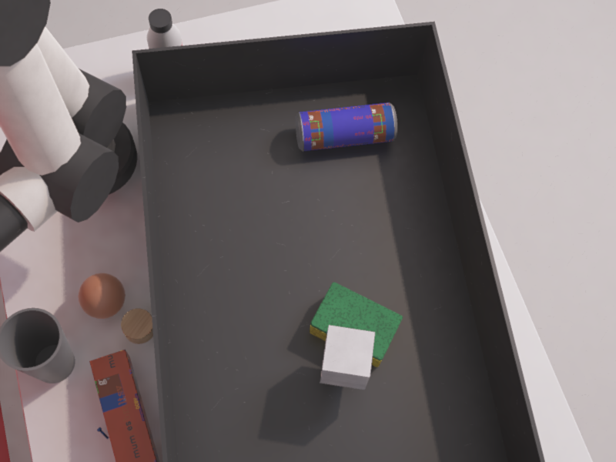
Operator: The cup at [36, 346] — depth?
Robot: approximately 0.990 metres
Operator: In this photo, does the spot at pixel [189, 213] lie less than 0.54 metres from the point the shot was taken from? True or false?
Robot: false
Operator: Given the spot at pixel [132, 117] and the cube at [347, 357], return the one farther from the camera.
Robot: the spot at pixel [132, 117]
Operator: What is the depth value of the can at [346, 126]?
Robot: approximately 1.093 metres
Operator: how far is it the cup at [36, 346] to the can at [346, 126]
Robot: approximately 0.484 metres
Operator: What's the length of the vector from the spot at pixel [338, 120] to the spot at pixel [42, 277]?
Robot: approximately 0.437 metres
Operator: From this vantage point, how far off is the sponge at [356, 316]?
Robot: approximately 1.001 metres
Operator: Seen from the camera, which is farther off, the spot at pixel [599, 86] or the spot at pixel [42, 277]?
Robot: the spot at pixel [599, 86]
